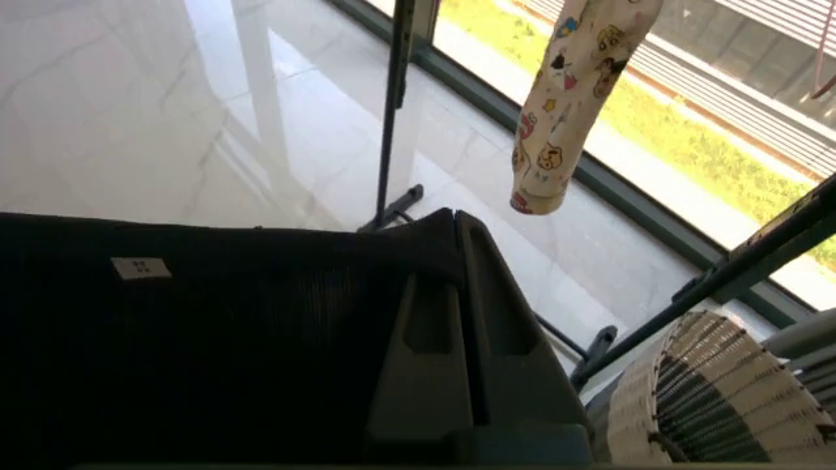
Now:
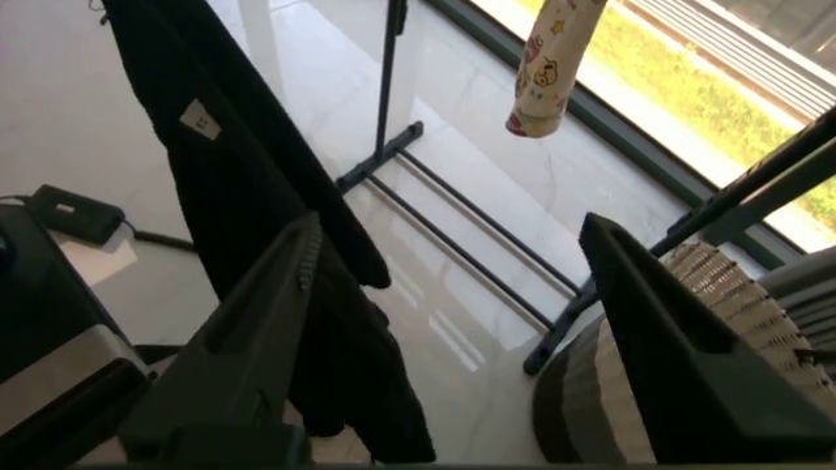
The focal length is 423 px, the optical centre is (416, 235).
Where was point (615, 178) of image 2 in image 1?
[616, 236]
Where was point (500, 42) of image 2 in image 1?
[496, 106]
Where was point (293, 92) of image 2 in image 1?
[295, 158]
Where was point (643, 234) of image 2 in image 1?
[648, 292]
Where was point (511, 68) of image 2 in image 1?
[507, 130]
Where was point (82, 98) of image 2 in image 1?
[91, 168]
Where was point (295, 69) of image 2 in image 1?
[298, 136]
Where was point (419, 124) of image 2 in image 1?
[419, 188]
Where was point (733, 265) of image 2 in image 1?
[743, 333]
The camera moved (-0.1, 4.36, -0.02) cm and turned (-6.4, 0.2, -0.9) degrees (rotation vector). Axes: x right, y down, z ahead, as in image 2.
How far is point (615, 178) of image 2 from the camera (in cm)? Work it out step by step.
In image 1: (616, 236)
Lens distortion: small
With the camera's turn undone = (616, 236) rotated by (6.4, -0.2, 0.9) degrees = (616, 192)
Parallax in y = 192 - 178 = 14 px
Pixels from centre = 192 - 235 = -43 px
Depth = (focal length * move down - pixels from centre * move ahead) / parallax = (423 * 4.36 - (-43) * (-0.02)) / 14 = (1844.28 - 0.86) / 14 = 1843.42 / 14 = 131.7 cm
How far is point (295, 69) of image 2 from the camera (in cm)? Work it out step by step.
In image 1: (298, 136)
Lens distortion: small
With the camera's turn undone = (298, 136) rotated by (6.4, -0.2, 0.9) degrees = (294, 83)
Parallax in y = 83 - 69 = 14 px
Pixels from centre = 83 - 235 = -152 px
Depth = (focal length * move down - pixels from centre * move ahead) / parallax = (423 * 4.36 - (-152) * (-0.02)) / 14 = (1844.28 - 3.04) / 14 = 1841.24 / 14 = 131.5 cm
